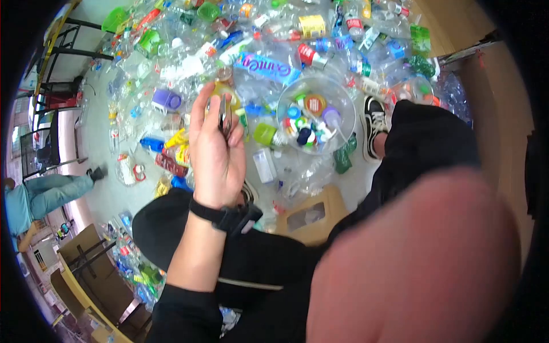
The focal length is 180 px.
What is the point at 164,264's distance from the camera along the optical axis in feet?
0.684

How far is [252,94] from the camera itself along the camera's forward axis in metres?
0.641

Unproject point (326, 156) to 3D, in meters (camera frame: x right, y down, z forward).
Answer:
(0.203, -0.069, 0.635)

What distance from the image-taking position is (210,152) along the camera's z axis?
0.196m

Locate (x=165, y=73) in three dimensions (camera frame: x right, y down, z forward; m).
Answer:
(-0.430, -0.405, 0.517)

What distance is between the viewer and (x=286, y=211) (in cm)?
72.3

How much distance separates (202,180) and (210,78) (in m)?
0.520

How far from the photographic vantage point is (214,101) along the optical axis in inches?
8.43

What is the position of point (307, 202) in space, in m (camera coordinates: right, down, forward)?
(0.143, 0.113, 0.699)

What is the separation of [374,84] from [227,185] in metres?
0.638

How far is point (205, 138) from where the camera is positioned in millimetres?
196

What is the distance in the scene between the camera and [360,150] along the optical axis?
647 millimetres

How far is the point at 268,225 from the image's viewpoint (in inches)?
29.98

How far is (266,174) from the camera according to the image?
2.260ft
